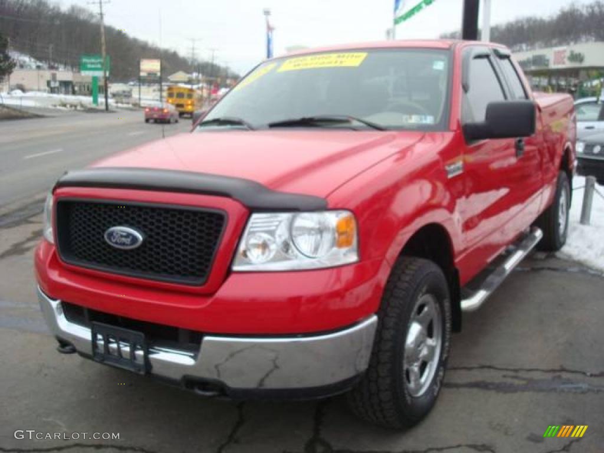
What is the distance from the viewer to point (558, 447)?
2.76 meters

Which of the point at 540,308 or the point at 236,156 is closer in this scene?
the point at 236,156

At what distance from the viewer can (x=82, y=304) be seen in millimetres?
2639

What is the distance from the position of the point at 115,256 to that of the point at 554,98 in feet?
16.0

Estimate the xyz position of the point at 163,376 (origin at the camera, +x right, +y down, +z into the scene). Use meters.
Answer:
(-0.57, 0.62, 2.46)

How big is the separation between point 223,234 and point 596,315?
335 centimetres

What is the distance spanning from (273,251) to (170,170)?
2.10ft

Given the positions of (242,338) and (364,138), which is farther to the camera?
(364,138)

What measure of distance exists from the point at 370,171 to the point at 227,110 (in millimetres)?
1772

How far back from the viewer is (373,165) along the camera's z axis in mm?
2656

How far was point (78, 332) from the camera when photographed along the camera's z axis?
2676mm

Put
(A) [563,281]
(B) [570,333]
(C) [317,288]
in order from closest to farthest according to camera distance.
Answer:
(C) [317,288] → (B) [570,333] → (A) [563,281]

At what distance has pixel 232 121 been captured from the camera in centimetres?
381

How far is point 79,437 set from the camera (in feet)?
9.37

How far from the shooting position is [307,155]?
2.77 meters

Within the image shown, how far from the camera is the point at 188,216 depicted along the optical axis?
2389mm

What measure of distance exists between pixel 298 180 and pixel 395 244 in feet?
1.63

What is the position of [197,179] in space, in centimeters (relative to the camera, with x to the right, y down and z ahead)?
(-42, -19, 243)

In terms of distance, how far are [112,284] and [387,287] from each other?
3.91 feet

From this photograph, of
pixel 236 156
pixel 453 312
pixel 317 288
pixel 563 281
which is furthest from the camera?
pixel 563 281

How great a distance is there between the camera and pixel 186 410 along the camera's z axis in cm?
311

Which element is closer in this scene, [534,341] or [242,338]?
[242,338]

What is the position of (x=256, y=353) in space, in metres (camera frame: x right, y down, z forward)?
(-0.17, 0.48, 2.27)
